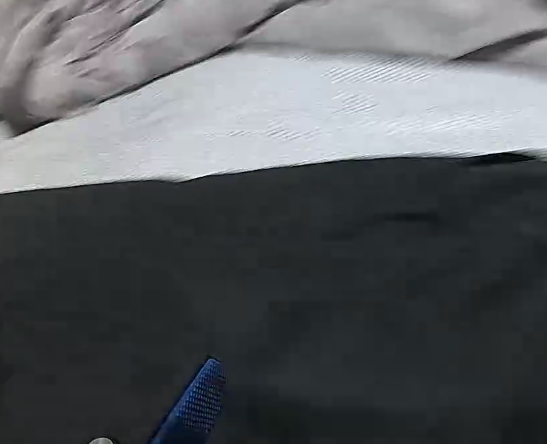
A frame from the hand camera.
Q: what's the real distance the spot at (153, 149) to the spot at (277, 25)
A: Somewhere around 11 inches.
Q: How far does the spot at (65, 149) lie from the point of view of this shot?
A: Roughly 23 inches from the viewpoint.
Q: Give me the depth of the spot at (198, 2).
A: It's roughly 24 inches from the lens.
